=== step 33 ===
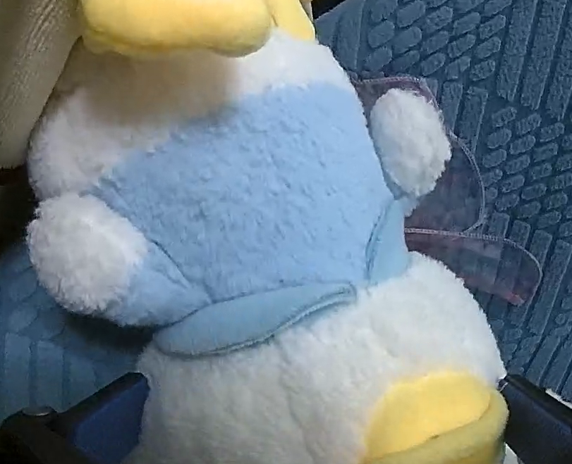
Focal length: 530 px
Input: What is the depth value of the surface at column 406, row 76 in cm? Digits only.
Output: 20.7
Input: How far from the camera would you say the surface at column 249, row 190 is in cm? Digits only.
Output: 12.0
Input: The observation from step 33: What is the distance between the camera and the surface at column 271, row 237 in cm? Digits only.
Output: 12.1
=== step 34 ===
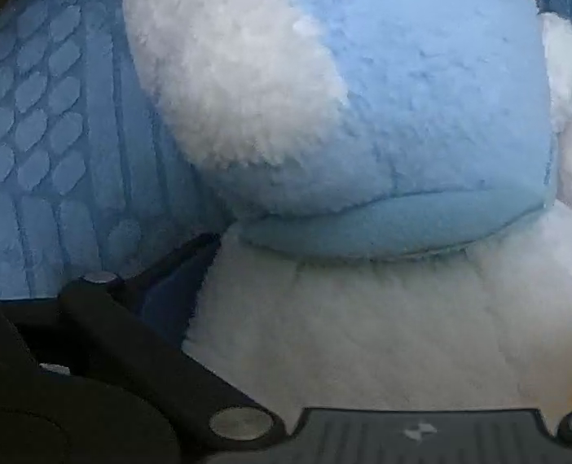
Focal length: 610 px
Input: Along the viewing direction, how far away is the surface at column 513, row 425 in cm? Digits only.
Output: 6.4
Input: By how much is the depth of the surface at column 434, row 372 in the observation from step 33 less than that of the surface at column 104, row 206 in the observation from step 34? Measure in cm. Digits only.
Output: 5.5
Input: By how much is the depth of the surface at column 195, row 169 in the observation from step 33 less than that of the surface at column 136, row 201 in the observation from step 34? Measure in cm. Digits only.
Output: 5.7
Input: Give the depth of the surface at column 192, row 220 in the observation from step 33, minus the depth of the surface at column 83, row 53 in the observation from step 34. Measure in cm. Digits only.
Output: -5.0
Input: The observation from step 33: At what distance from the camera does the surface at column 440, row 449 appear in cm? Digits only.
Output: 10.1
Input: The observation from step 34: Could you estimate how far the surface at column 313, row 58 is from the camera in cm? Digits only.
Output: 9.7
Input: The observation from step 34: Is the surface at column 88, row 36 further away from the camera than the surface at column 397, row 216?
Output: Yes.
